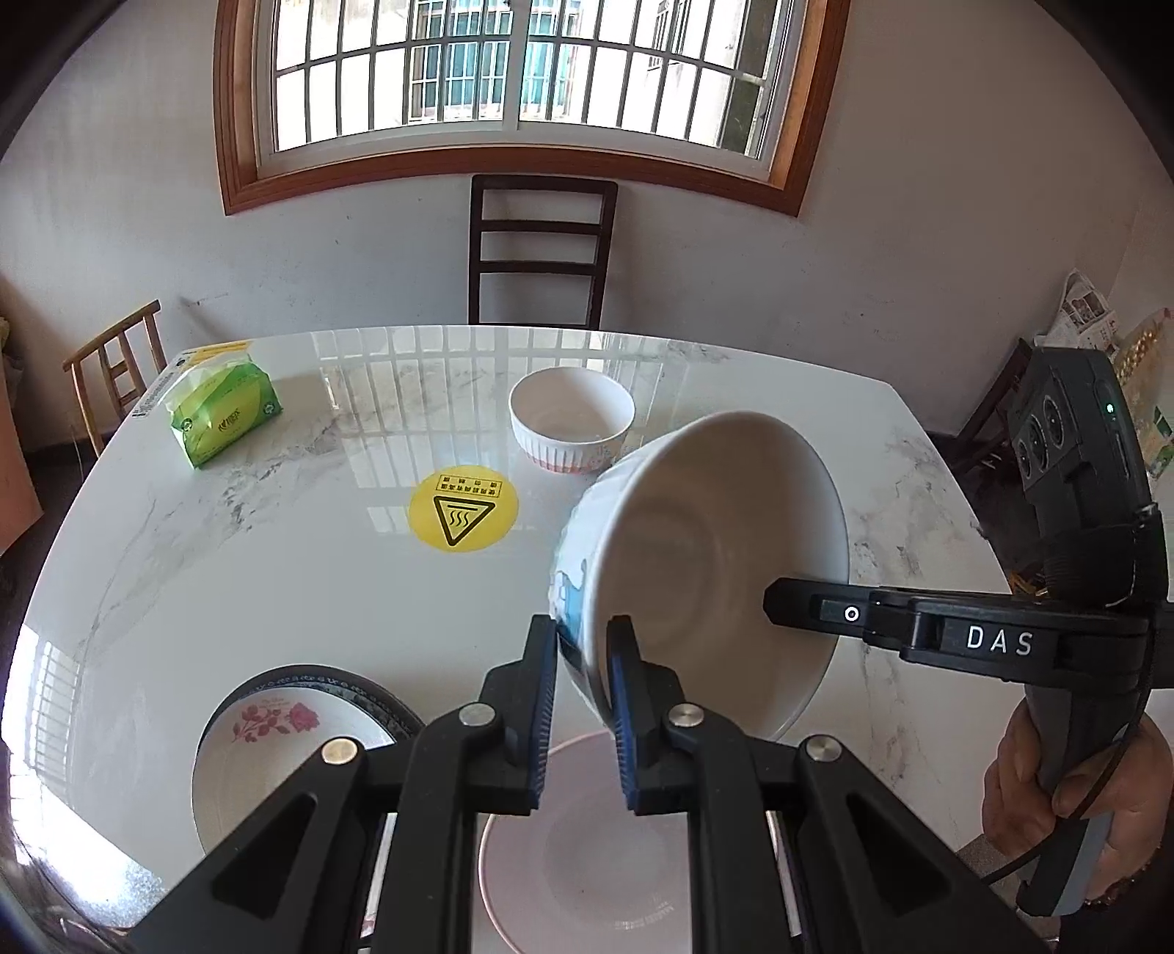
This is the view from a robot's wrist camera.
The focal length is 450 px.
[request] Relative position in the image: is the green tissue pack right or left of the smaller plate seen at x=580, y=875?
[reply] left
[request] Is the smaller plate seen at x=580, y=875 a place that the green tissue pack reaches by moving closer to the camera or farther from the camera?
[reply] closer
[request] How does the smaller plate seen at x=580, y=875 compare with the white bowl seen at x=572, y=419 in distance from the camera? Answer closer or farther.
[reply] closer
[request] Determine if the white bowl seen at x=572, y=419 sits right or left of the green tissue pack in the picture.
[reply] right
[request] Fingers open to 8 inches. Is the white bowl seen at x=572, y=419 narrow enough for them? (yes/no)
[reply] yes
[request] For moving the smaller plate seen at x=580, y=875 to the green tissue pack, state the direction in the image: up or down.
[reply] up
[request] For reaching the smaller plate seen at x=580, y=875, does the white bowl seen at x=572, y=419 go up or down in the picture?
[reply] down
